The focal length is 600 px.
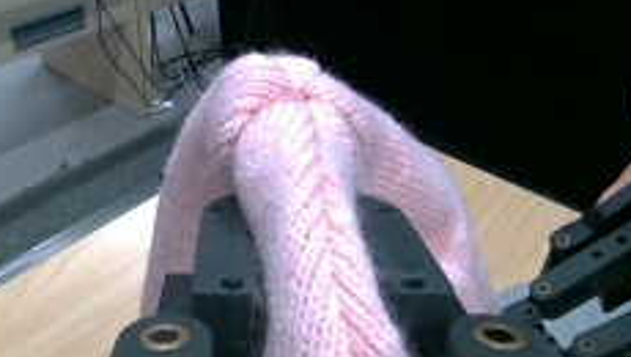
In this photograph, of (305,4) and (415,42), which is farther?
(305,4)

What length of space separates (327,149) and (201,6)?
7.760 ft

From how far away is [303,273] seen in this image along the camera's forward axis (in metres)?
0.082

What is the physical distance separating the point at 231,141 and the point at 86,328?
41.9cm

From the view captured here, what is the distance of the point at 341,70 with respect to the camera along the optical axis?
163.9 cm

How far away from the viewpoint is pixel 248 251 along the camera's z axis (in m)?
0.090

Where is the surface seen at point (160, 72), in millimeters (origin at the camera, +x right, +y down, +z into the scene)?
(-532, -362, 2006)

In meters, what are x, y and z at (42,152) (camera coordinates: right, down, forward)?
(-0.786, -0.077, 1.635)

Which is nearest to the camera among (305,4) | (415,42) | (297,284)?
(297,284)

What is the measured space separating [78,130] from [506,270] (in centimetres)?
148.0

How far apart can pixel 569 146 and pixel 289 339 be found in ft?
4.671

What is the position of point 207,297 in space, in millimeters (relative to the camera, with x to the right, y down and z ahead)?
(-15, 16, 78)

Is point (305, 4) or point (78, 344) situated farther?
point (305, 4)

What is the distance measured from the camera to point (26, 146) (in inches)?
64.67

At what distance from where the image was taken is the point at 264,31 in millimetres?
1544

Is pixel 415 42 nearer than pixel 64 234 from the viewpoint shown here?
No

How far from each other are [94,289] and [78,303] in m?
0.020

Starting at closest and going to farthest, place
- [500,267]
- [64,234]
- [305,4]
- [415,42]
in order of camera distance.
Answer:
[500,267]
[64,234]
[415,42]
[305,4]

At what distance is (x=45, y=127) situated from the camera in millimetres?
1728

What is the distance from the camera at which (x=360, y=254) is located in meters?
0.086

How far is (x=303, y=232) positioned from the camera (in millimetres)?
87

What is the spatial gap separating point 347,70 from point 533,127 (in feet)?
1.614

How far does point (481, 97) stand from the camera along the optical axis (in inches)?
56.82
